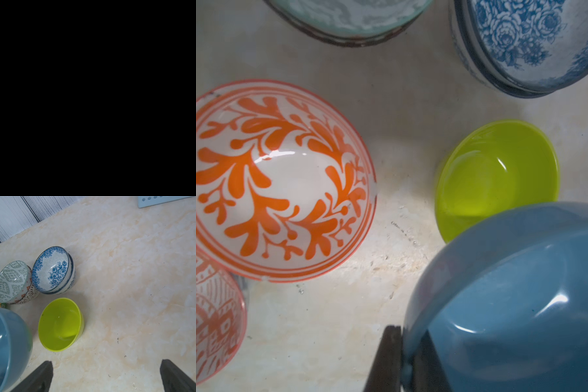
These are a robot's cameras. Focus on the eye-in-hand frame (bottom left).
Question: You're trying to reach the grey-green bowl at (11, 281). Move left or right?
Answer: Left

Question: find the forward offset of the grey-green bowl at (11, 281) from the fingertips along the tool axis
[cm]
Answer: 25 centimeters

